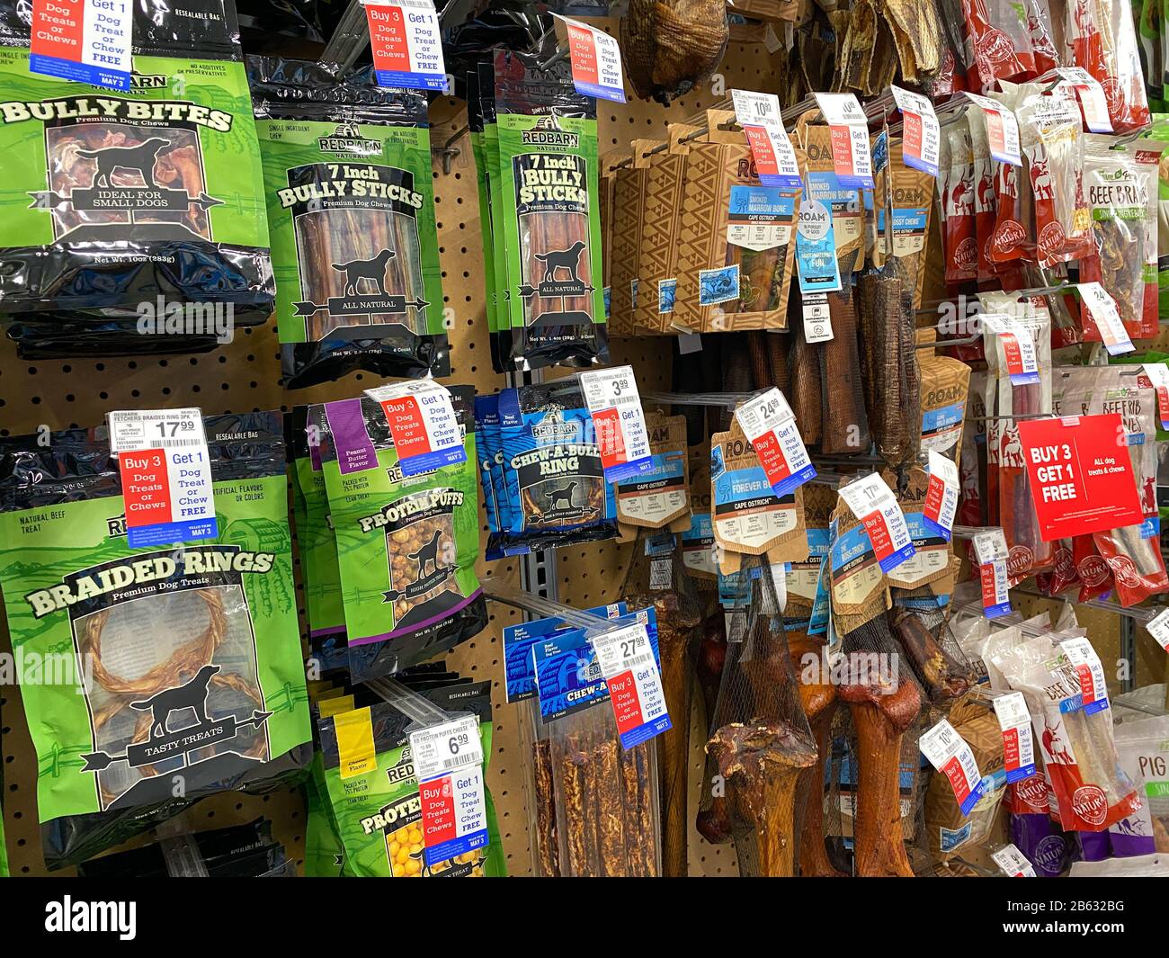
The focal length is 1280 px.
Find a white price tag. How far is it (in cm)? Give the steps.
Position in the image: (164, 475)
Edges: (148, 409), (179, 541)
Apparent size = sqrt((179 - 148)^2 + (541 - 409)^2) = 136 px
Physical size: about 9.7 cm
Depth = focal length * physical size / apparent size = 1280 * 9.7 / 136 = 91.3 cm
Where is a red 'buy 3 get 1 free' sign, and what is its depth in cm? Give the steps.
Position in the image: (1079, 475)
Edges: (1051, 419), (1106, 528)
Apparent size = sqrt((1106 - 1051)^2 + (528 - 419)^2) = 122 px
Physical size: about 13.7 cm
Depth = focal length * physical size / apparent size = 1280 * 13.7 / 122 = 143.7 cm
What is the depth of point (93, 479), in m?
0.93
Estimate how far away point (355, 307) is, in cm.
102.5
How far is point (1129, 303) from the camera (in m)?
1.59
